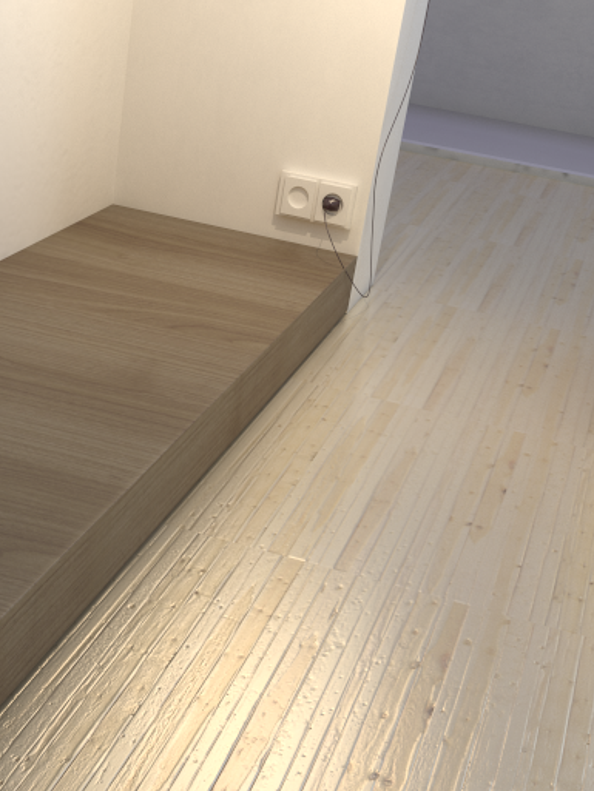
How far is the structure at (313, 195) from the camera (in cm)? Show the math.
Opposite edges: (278, 193), (353, 208)
Actual span ≈ 20.3 cm
Apparent span = sqrt((353 - 278)^2 + (208 - 193)^2) = 76 px
Focal length ≈ 1370 px
Depth = focal length * actual span / apparent span = 1370 * 20.3 / 76 = 365.9 cm
